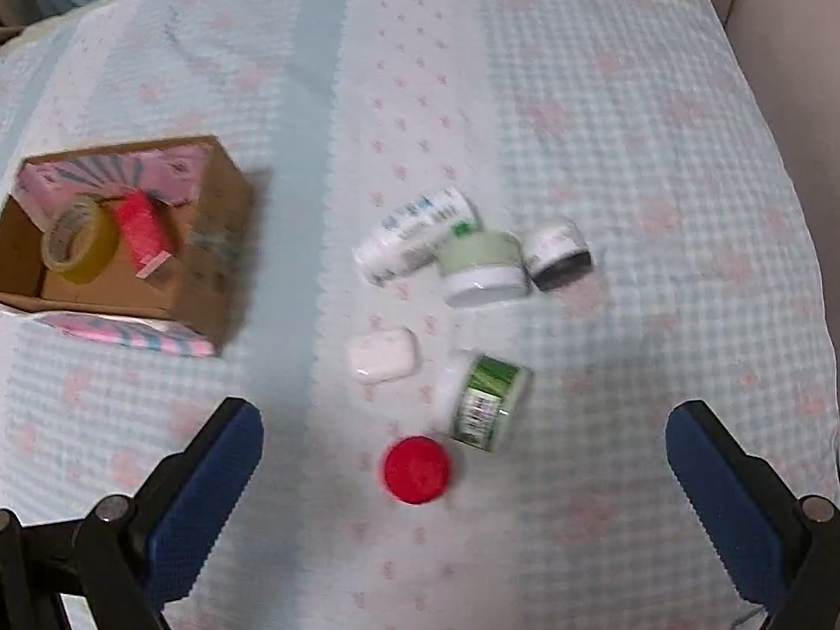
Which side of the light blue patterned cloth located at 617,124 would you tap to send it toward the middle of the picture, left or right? right
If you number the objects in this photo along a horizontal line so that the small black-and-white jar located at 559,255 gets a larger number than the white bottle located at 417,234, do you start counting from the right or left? left
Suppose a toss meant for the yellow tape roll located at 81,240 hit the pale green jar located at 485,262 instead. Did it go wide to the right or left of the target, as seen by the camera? right
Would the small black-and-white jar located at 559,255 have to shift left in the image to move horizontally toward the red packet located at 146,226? yes
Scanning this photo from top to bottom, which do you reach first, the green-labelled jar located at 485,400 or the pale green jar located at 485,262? the pale green jar
